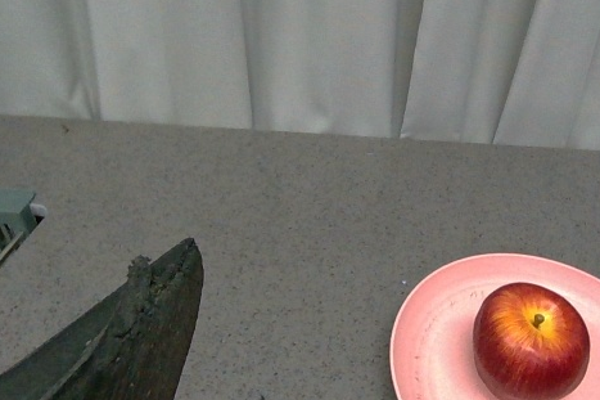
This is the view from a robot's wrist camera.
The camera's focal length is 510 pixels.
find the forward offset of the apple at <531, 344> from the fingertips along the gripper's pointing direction about 15.3 cm
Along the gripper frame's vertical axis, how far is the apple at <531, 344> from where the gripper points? 20.4 cm down
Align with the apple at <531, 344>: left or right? right
